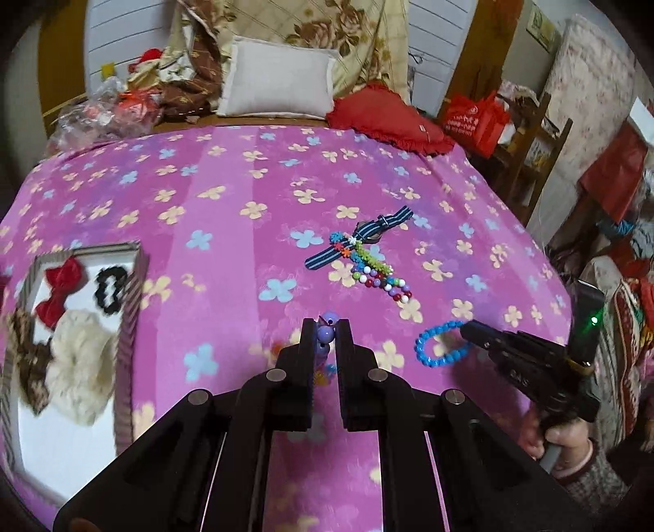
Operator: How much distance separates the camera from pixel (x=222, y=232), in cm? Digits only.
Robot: 32.7
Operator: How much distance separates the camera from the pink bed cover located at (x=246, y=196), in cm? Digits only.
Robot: 38.2
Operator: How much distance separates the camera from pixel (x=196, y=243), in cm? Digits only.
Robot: 30.7
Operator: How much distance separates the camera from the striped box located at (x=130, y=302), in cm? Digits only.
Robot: 20.8
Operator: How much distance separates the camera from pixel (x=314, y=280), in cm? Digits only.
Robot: 30.7
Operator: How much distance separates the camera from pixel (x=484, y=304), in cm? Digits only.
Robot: 33.6
